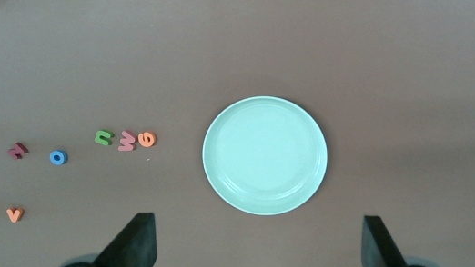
distance camera the green plate at x=266, y=154
A: 978 millimetres
B: 580 millimetres
B
